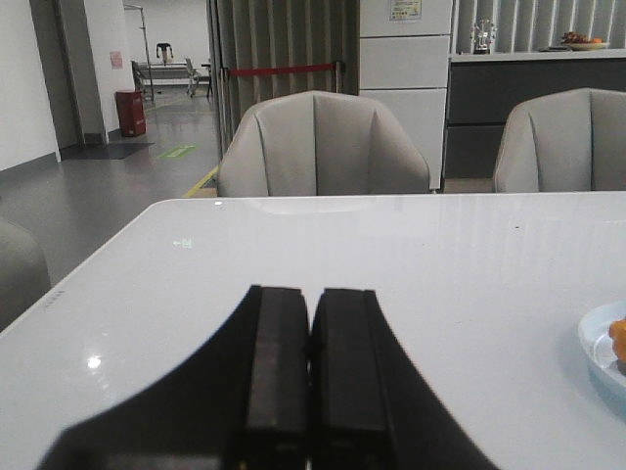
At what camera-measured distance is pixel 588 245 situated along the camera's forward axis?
0.662 meters

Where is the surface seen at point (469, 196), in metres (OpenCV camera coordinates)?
(0.287, -0.031, 0.890)

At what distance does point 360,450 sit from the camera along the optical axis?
0.069m

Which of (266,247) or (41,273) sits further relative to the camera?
(41,273)

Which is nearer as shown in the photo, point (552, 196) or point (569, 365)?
point (569, 365)

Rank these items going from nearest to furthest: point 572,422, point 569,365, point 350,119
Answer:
1. point 572,422
2. point 569,365
3. point 350,119

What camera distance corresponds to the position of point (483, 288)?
1.818 ft

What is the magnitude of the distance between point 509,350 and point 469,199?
46.6 cm

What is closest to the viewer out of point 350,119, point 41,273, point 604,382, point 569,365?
point 604,382

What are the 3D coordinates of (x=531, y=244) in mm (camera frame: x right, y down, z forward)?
(303, 43, 672)

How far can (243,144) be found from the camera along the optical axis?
111.7cm

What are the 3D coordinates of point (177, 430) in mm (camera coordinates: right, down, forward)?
(-19, 30, 67)

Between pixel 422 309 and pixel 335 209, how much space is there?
0.354 metres

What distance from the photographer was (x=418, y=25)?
3083 mm

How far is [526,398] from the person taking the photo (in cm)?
38.3

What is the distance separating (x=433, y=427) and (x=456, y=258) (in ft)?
1.929

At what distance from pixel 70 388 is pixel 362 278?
327 mm

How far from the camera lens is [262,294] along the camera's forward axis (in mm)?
115

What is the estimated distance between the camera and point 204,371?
8.2cm

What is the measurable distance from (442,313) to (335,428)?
1.504 ft

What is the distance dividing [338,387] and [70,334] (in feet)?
1.617

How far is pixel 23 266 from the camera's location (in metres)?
0.725

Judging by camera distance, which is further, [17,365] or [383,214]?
[383,214]
